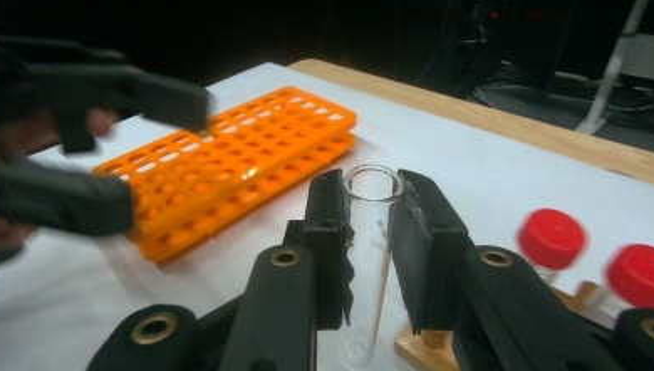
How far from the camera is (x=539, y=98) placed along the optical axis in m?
1.740

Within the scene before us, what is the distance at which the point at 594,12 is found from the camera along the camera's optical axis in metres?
1.617

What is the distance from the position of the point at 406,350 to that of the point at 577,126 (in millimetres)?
1684

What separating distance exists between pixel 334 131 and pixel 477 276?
307mm

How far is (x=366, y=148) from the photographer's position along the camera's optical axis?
0.416 metres

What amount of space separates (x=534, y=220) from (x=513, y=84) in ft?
6.642

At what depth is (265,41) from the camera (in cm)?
145.3

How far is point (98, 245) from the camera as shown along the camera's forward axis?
12.90 inches

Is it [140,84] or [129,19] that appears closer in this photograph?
[140,84]

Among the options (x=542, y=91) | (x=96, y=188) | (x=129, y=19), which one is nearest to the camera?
(x=96, y=188)

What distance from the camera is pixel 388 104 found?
49.5cm

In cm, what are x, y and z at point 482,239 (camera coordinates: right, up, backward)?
(12.8, -4.4, -29.7)

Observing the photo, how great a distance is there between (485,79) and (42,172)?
2.110 m

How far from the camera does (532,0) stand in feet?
5.276

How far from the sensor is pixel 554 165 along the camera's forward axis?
0.364 meters

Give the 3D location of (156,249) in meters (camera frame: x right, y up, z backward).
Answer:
(-0.134, -0.050, -0.288)

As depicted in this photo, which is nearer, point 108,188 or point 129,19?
point 108,188

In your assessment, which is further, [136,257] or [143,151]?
[143,151]

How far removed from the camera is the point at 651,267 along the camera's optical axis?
0.113 m

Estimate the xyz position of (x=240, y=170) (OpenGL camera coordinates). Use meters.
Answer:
(-0.076, 0.013, -0.321)

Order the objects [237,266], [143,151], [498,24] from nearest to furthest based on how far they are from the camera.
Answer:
[237,266] → [143,151] → [498,24]

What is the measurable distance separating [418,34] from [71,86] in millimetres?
1495

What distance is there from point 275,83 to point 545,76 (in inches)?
54.53
